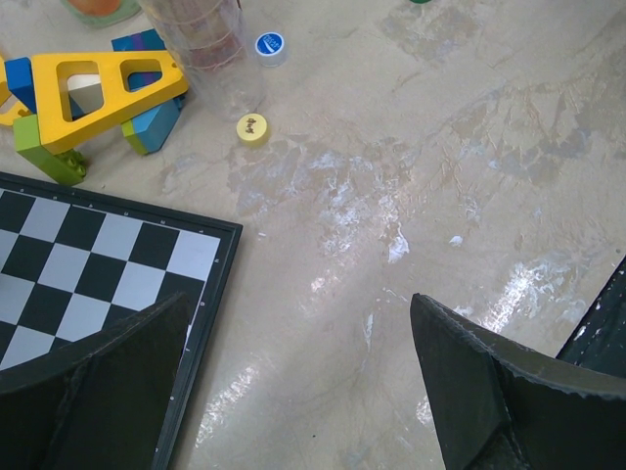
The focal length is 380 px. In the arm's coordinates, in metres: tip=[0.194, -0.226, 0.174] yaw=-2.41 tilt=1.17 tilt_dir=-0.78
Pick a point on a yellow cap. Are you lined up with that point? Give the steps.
Yellow cap: at (252, 127)
Going straight down, the gripper lands at: (332, 333)
Error right in the picture ~ -0.069 m
Error up in the picture ~ 0.181 m
Picture right, in the arm's axes = (cos(yaw), sin(yaw)) = (cos(-2.41), sin(-2.41)) = (-0.744, -0.668)
Picture up, in the arm's axes = (-sin(yaw), cos(yaw)) = (0.668, -0.744)
Move = error right * picture right + error up * picture up = -0.069 * (-0.744, -0.668) + 0.181 * (0.668, -0.744) = (0.172, -0.089) m
Goal = tip + move = (0.194, -0.226) + (0.172, -0.089) = (0.366, -0.315) m
Distance to move = sqrt(0.172**2 + (-0.089)**2) = 0.194 m
Lined up (within 0.02 m)? 0.194 >= 0.02, so no
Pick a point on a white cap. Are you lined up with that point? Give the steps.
White cap: at (270, 46)
Going straight down, the gripper lands at: (332, 333)
Error right in the picture ~ -0.055 m
Error up in the picture ~ 0.268 m
Picture right, in the arm's axes = (cos(yaw), sin(yaw)) = (cos(-2.41), sin(-2.41)) = (-0.744, -0.668)
Picture up, in the arm's axes = (-sin(yaw), cos(yaw)) = (0.668, -0.744)
Move = error right * picture right + error up * picture up = -0.055 * (-0.744, -0.668) + 0.268 * (0.668, -0.744) = (0.220, -0.163) m
Goal = tip + move = (0.194, -0.226) + (0.220, -0.163) = (0.414, -0.389) m
Distance to move = sqrt(0.220**2 + (-0.163)**2) = 0.274 m
Lined up (within 0.02 m)? 0.274 >= 0.02, so no
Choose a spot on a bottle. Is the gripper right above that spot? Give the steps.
Bottle: at (96, 17)
Going straight down, the gripper lands at: (332, 333)
Error right in the picture ~ -0.244 m
Error up in the picture ~ 0.324 m
Picture right, in the arm's axes = (cos(yaw), sin(yaw)) = (cos(-2.41), sin(-2.41)) = (-0.744, -0.668)
Picture up, in the arm's axes = (-sin(yaw), cos(yaw)) = (0.668, -0.744)
Move = error right * picture right + error up * picture up = -0.244 * (-0.744, -0.668) + 0.324 * (0.668, -0.744) = (0.398, -0.078) m
Goal = tip + move = (0.194, -0.226) + (0.398, -0.078) = (0.592, -0.304) m
Distance to move = sqrt(0.398**2 + (-0.078)**2) = 0.406 m
Lined up (within 0.02 m)? 0.406 >= 0.02, so no
